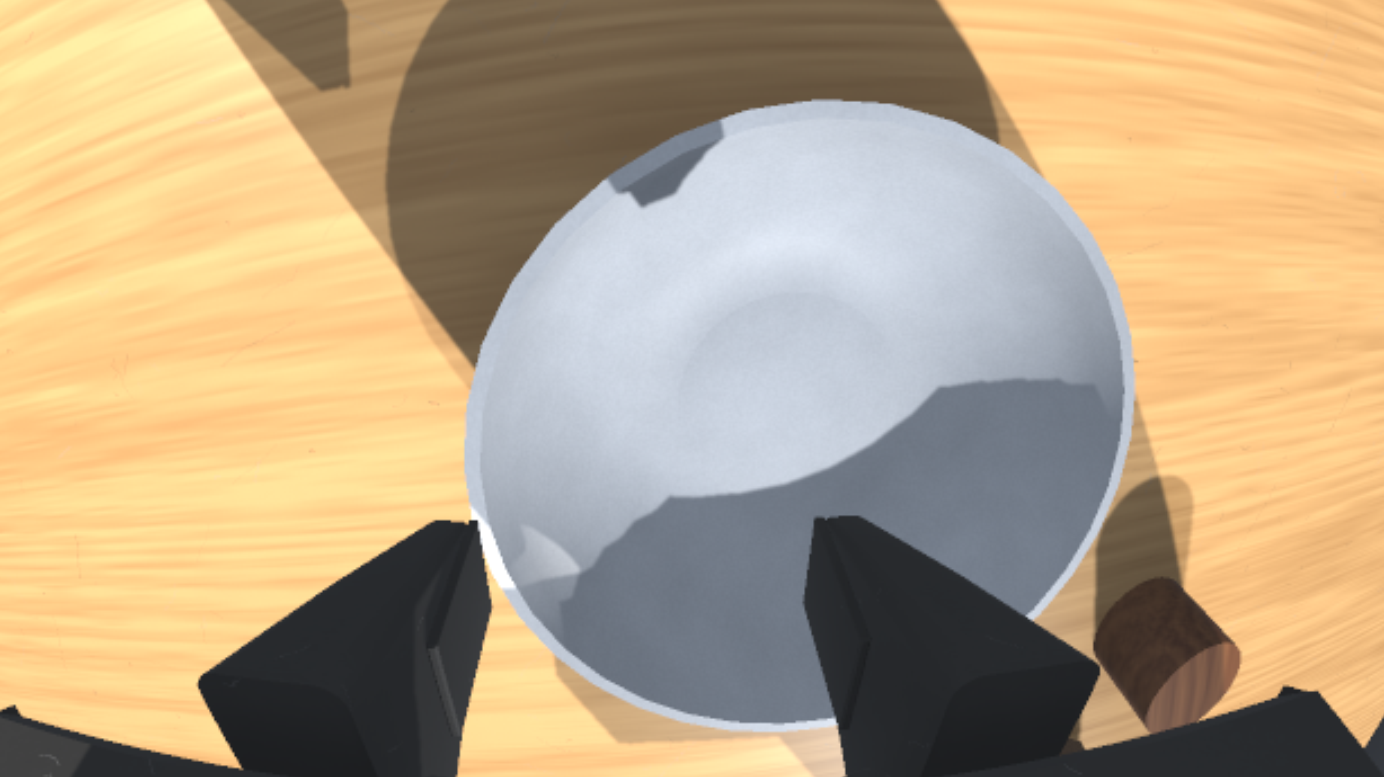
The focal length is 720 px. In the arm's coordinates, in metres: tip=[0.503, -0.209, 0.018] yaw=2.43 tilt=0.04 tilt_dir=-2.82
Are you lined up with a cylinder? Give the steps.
Cylinder: at (1166, 654)
Spot straight below the gripper: (639, 398)
Gap right in the image ≈ 0.160 m
Gap up in the image ≈ -0.075 m
Image right, in the arm's axes = (cos(yaw), sin(yaw)) = (cos(2.43), sin(2.43)) = (-0.757, 0.653)
Image up, in the arm's axes = (-sin(yaw), cos(yaw)) = (-0.653, -0.757)
Move = gap right × image right + gap up × image up = 0.160 × (-0.757, 0.653) + (-0.075) × (-0.653, -0.757) = (-0.072, 0.161) m
Goal = tip + move = (0.503, -0.209) + (-0.072, 0.161) = (0.431, -0.048) m
Length of the move = √((-0.072)² + 0.161²) = 0.176 m
Lined up (within 0.02 m)? 0.176 ≥ 0.02, so no
